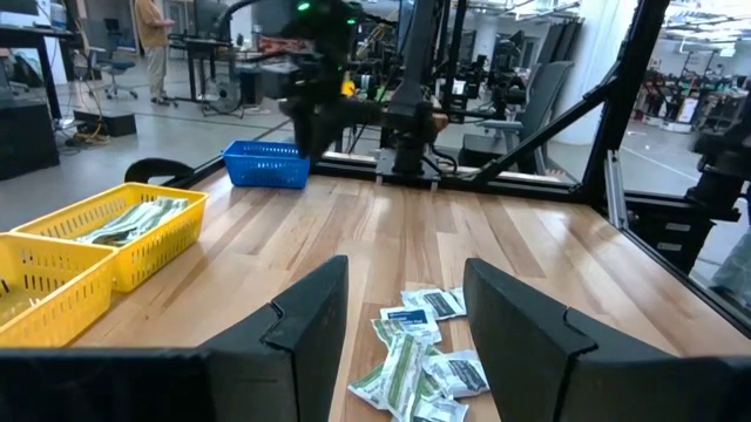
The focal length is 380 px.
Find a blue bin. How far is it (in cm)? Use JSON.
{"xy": [266, 164], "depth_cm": 65.8}
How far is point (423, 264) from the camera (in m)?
0.479
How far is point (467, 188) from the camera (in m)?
0.755
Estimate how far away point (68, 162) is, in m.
2.940
